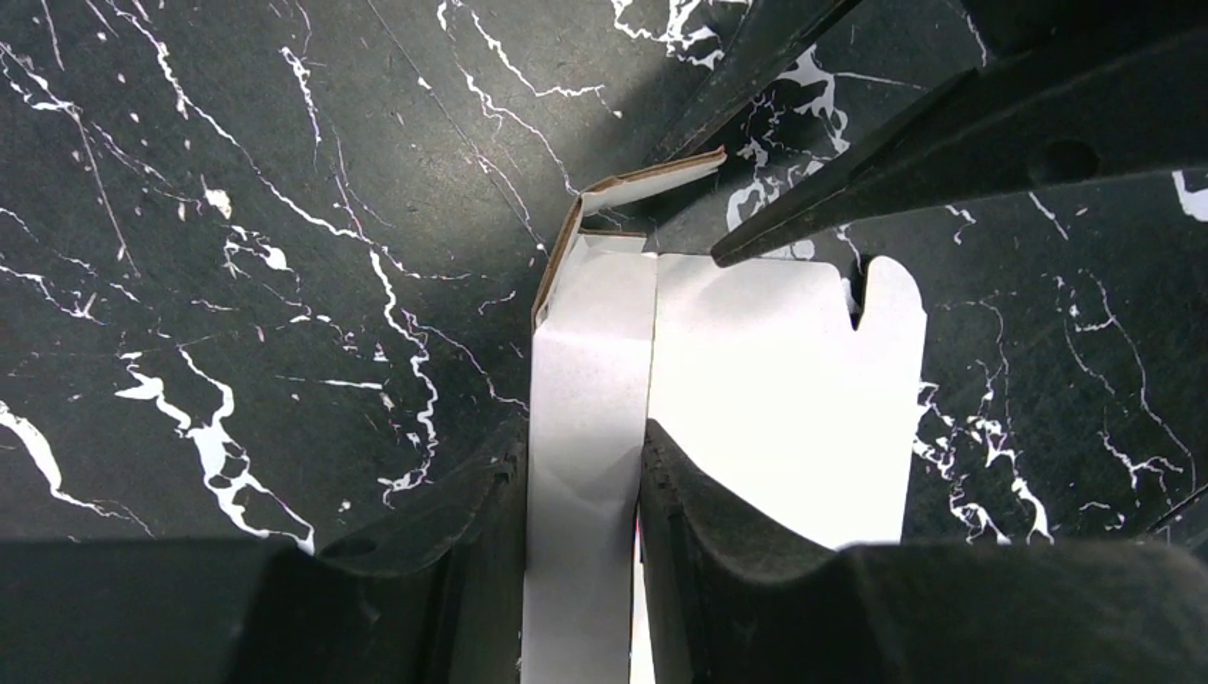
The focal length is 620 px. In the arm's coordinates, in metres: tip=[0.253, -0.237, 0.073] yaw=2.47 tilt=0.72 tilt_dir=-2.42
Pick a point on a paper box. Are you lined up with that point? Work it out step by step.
Paper box: at (587, 386)
Going straight down, the gripper lands at: (583, 421)
Gap right in the image ~ -0.003 m
Gap up in the image ~ 0.015 m
Image right, in the arm's axes = (cos(yaw), sin(yaw)) = (cos(2.47), sin(2.47)) = (-0.783, 0.622)
Image up, in the arm's axes = (-sin(yaw), cos(yaw)) = (-0.622, -0.783)
Move = gap right * image right + gap up * image up = -0.003 * (-0.783, 0.622) + 0.015 * (-0.622, -0.783) = (-0.007, -0.014) m
New position = tip + move = (0.253, -0.237) + (-0.007, -0.014) = (0.246, -0.251) m
Length of the move = sqrt((-0.007)**2 + (-0.014)**2) = 0.016 m
Lined up (within 0.02 m)? 0.016 < 0.02, so yes
